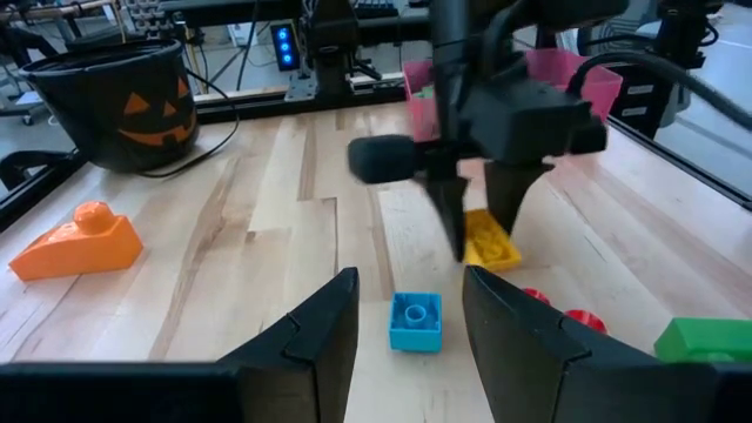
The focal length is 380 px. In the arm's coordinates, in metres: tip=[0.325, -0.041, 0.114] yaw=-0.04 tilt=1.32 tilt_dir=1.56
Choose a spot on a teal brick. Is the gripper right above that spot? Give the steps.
Teal brick: pixel (414, 322)
Where the gripper would land: below the image
Error right in the image ≈ 0.002 m
Error up in the image ≈ 0.076 m
Image right, in the arm's axes = (cos(yaw), sin(yaw)) = (cos(-0.04), sin(-0.04)) = (0.999, -0.040)
Image up, in the arm's axes = (-sin(yaw), cos(yaw)) = (0.040, 0.999)
Move = error right · image right + error up · image up = 0.002 · (0.999, -0.040) + 0.076 · (0.040, 0.999) = (0.005, 0.076) m
Goal = tip + move = (0.325, -0.041) + (0.005, 0.076) = (0.330, 0.035) m
Distance to move = √(0.005² + 0.076²) = 0.076 m
Lined up (within 0.02 m)? 0.076 ≥ 0.02, so no
